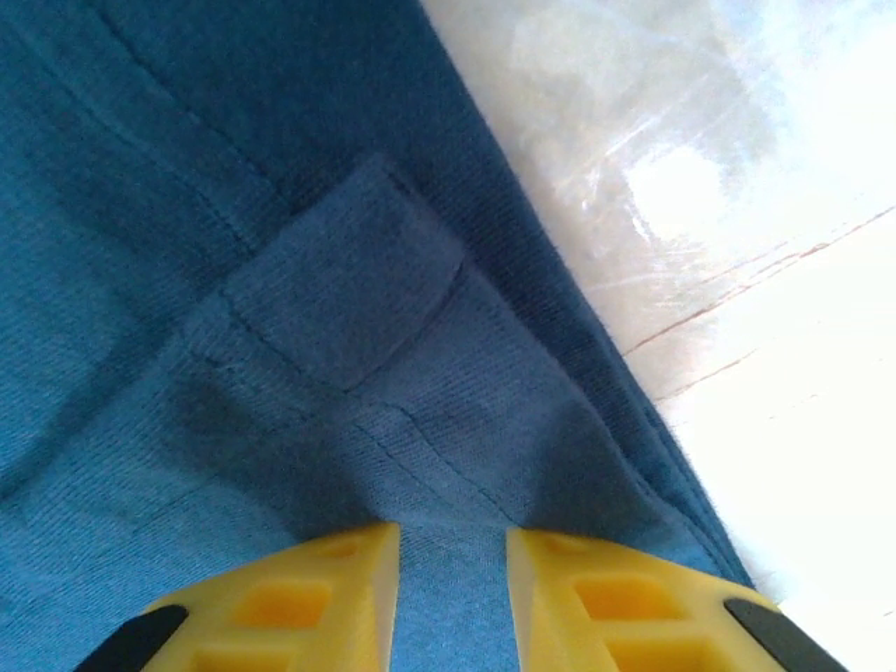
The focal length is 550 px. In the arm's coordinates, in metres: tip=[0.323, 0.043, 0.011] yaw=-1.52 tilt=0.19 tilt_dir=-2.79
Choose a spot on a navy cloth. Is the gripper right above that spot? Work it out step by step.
Navy cloth: at (297, 318)
Going straight down, the gripper lands at: (450, 545)
Offset right in the image ≈ -0.016 m
Offset up in the image ≈ 0.053 m
Image right, in the arm's axes = (cos(yaw), sin(yaw)) = (cos(-1.52), sin(-1.52)) = (0.051, -0.999)
Image up, in the arm's axes = (-sin(yaw), cos(yaw)) = (0.999, 0.051)
Move = offset right × image right + offset up × image up = -0.016 × (0.051, -0.999) + 0.053 × (0.999, 0.051) = (0.052, 0.019) m
Target = tip + move = (0.323, 0.043) + (0.052, 0.019) = (0.375, 0.062) m
Length of the move = √(0.052² + 0.019²) = 0.055 m
Lined up (within 0.02 m)? 0.055 ≥ 0.02, so no
